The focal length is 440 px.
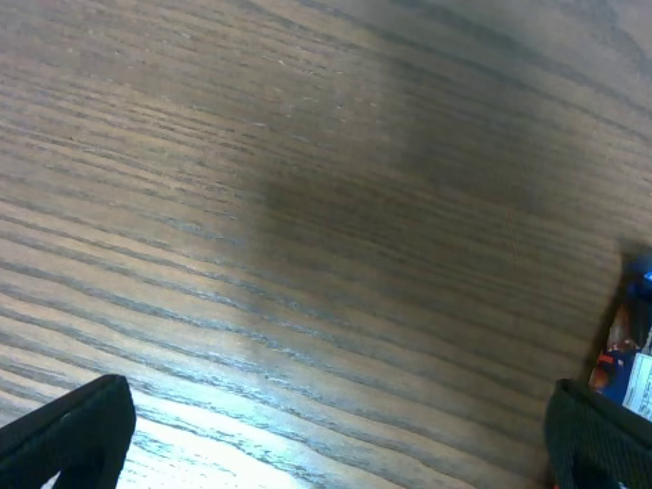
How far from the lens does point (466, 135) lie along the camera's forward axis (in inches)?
7.92

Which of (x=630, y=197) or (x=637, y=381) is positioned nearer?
(x=637, y=381)

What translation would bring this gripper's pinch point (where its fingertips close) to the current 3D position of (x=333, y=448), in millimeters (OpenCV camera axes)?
(2, 51, 87)

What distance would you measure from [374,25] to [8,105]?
16.6 centimetres

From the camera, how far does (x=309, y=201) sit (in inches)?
7.62

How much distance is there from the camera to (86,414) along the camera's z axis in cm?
8.0

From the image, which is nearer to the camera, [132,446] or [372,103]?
[132,446]

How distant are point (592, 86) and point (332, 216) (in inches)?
5.57

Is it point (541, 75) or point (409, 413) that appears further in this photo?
point (541, 75)

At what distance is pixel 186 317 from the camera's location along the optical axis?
0.185 m

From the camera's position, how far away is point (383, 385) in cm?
18.6

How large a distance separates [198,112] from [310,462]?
15.7cm

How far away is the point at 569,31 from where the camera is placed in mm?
210

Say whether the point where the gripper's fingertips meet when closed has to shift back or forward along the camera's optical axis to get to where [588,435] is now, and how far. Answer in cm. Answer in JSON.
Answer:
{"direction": "back", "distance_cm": 1.7}

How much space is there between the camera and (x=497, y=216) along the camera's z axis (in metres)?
0.197

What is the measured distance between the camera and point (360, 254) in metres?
0.192

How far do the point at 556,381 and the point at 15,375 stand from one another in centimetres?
22.7

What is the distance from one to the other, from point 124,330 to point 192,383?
36 mm

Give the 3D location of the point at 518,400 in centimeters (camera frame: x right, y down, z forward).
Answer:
(8.3, 6.7, 18.8)

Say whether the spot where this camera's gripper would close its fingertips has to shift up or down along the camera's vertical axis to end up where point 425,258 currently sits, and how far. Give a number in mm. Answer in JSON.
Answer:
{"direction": "up", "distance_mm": 28}

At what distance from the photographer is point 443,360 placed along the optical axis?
188 mm

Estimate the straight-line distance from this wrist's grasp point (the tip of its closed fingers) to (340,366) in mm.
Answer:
93

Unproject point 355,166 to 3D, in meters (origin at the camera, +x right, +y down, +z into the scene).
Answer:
(0.013, -0.035, 0.197)

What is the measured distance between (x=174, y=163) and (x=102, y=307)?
6.8 cm

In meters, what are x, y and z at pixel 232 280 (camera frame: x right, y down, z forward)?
(-0.039, 0.015, 0.188)
